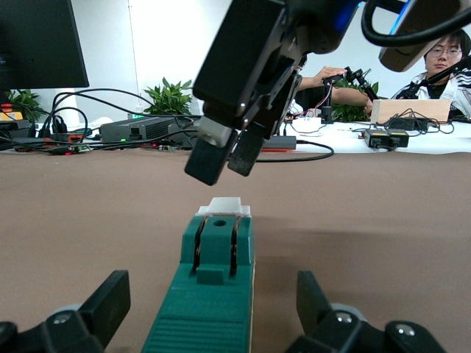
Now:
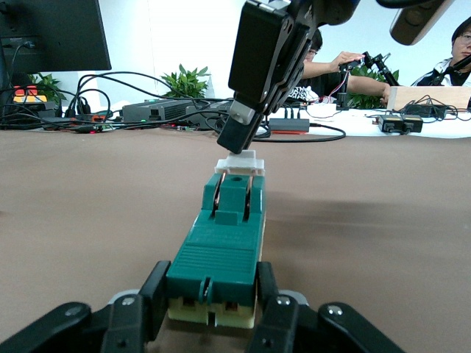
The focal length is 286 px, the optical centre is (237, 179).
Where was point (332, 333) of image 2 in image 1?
on the gripper
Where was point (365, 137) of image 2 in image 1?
[353, 154]
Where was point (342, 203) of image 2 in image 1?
[338, 236]
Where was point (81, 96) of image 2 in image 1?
[56, 115]
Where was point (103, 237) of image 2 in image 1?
[66, 292]
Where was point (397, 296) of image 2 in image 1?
out of view
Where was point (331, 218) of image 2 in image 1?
[328, 256]
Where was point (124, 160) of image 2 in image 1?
[99, 187]
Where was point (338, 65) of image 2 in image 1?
[322, 79]
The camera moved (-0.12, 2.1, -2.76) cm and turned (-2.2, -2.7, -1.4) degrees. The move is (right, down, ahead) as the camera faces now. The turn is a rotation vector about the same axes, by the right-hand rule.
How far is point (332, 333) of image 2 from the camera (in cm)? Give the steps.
Match in image 1: it moves with the camera, so can't triangulate
Estimated depth ≈ 10.0 cm
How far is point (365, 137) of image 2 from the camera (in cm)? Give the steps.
Match in image 1: (353, 154)
Lens distortion: small
With the camera's turn undone = (353, 154) rotated by (2.2, 2.7, 1.4) degrees = (370, 145)
Disparity in y = 145 − 137 = 8 px, too small to triangulate
Estimated depth ≈ 60.3 cm
